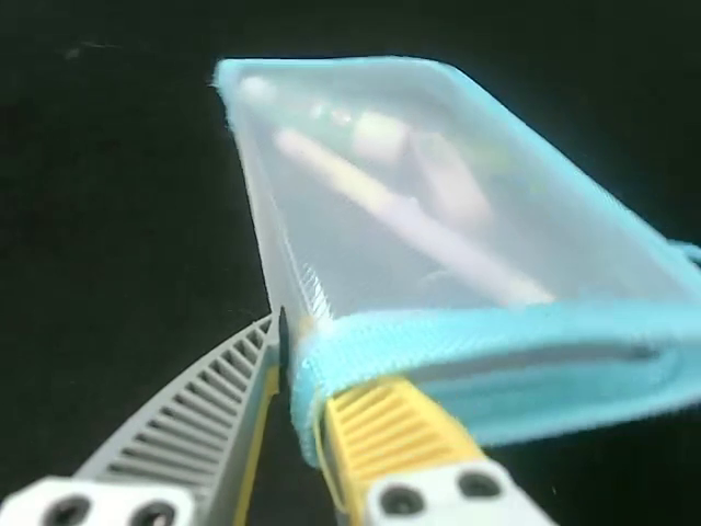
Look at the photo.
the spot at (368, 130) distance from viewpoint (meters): 0.254
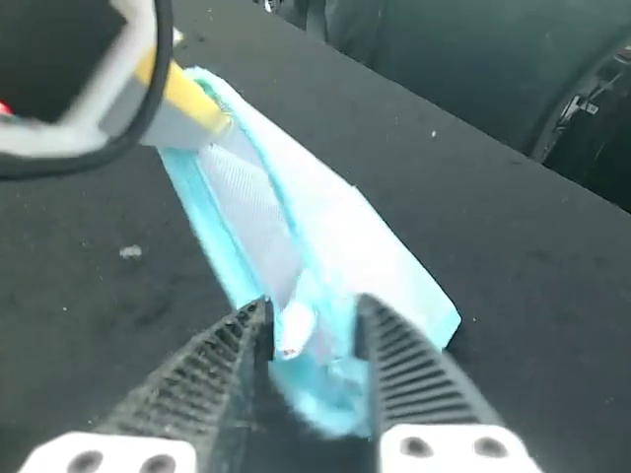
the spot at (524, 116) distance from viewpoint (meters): 0.675
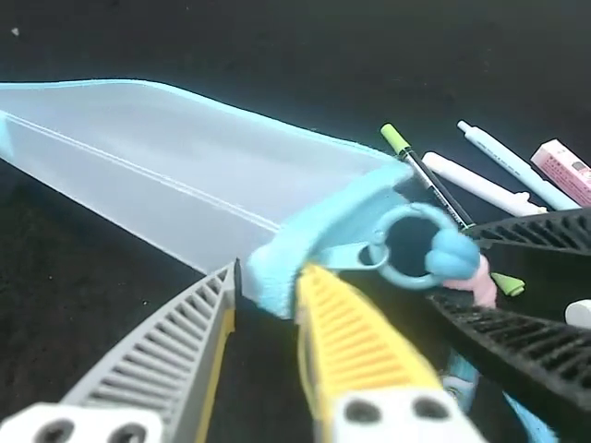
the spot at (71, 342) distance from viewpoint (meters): 0.209
